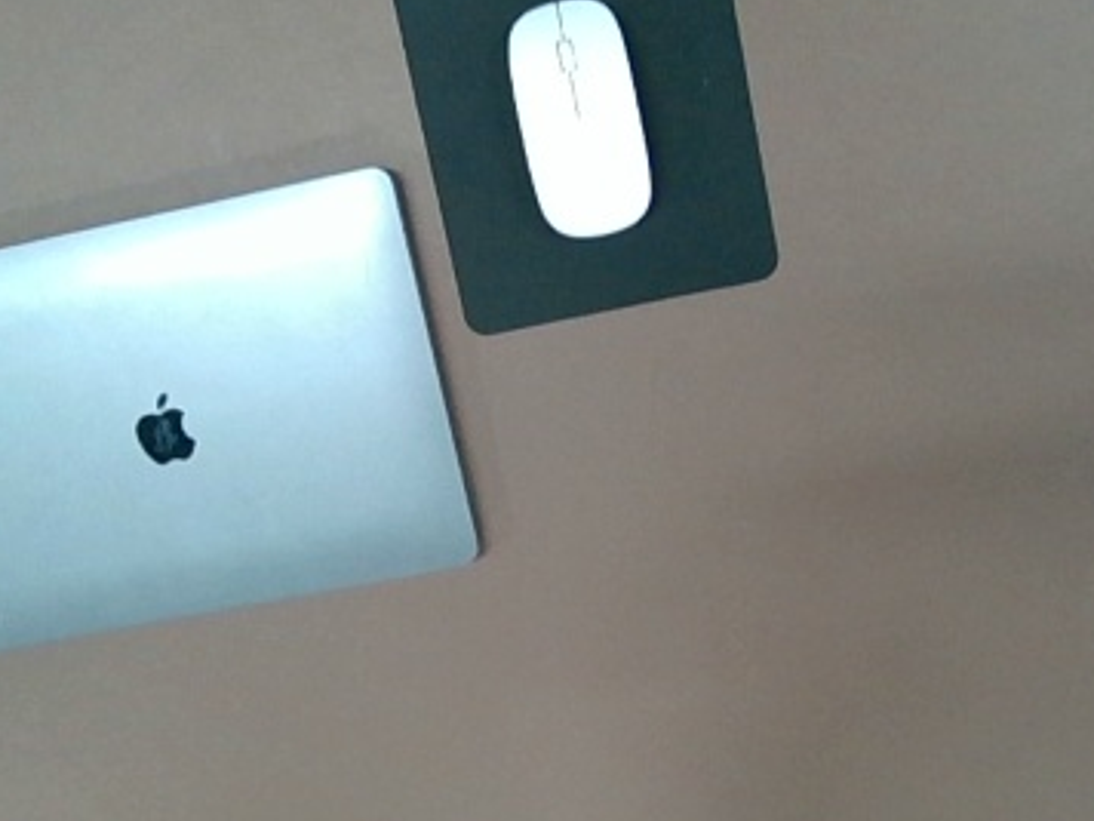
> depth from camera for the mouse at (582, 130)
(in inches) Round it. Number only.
23
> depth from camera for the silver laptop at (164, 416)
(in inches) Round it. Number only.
25
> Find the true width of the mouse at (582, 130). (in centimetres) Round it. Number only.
6
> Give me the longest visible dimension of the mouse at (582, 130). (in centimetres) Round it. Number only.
11
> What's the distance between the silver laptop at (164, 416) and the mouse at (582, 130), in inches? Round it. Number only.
10
